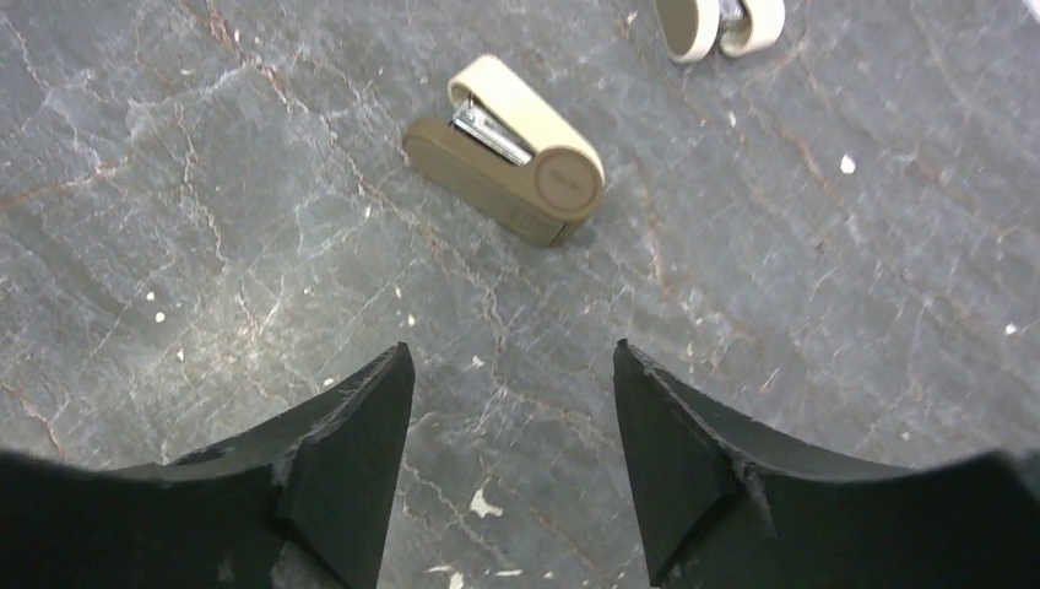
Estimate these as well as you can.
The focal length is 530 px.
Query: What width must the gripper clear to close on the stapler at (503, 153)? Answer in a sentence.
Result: In reality, the stapler at (503, 153) is 5.7 centimetres wide.
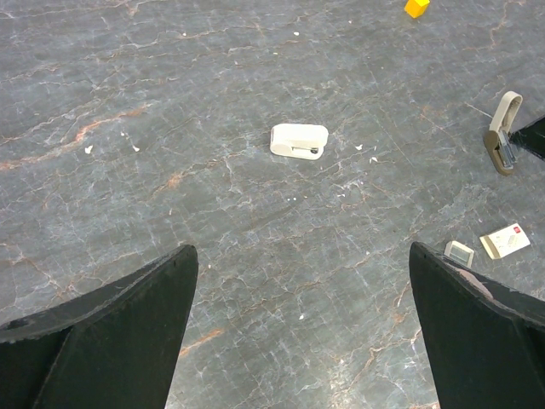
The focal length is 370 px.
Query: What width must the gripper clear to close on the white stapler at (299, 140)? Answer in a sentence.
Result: In reality, the white stapler at (299, 140) is 4.1 centimetres wide.
